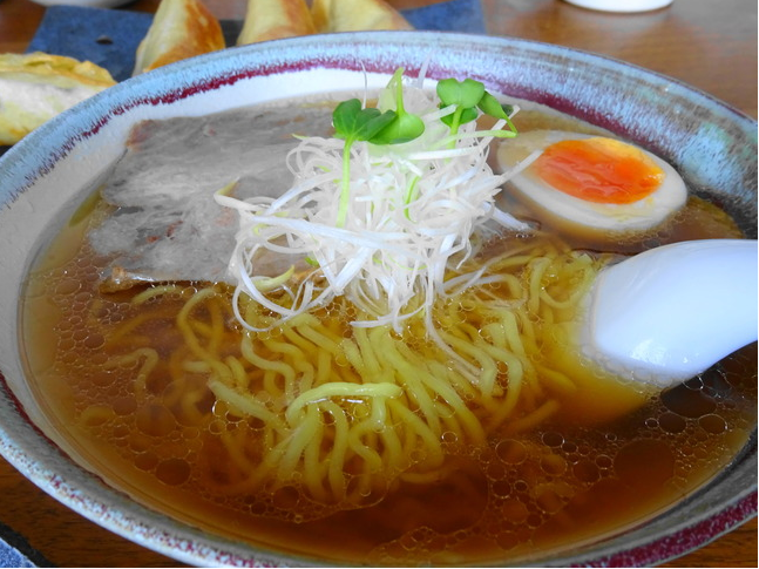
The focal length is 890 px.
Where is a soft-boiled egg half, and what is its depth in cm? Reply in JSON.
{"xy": [591, 182], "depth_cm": 25.6}
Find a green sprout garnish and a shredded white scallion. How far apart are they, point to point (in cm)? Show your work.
Green sprout garnish: at (410, 123), depth ≈ 21.0 cm
Shredded white scallion: at (379, 219), depth ≈ 21.7 cm
Difference in the image plane ≈ 2.3 cm
Depth difference = 21.7 − 21.0 = 0.7 cm
Distance = √(difference in the image plane² + depth difference²) = √(2.3² + 0.7²) = 2.4 cm
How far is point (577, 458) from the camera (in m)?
0.19
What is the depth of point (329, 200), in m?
0.22
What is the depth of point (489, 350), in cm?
21.4
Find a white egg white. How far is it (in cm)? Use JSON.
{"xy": [577, 205], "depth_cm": 24.9}
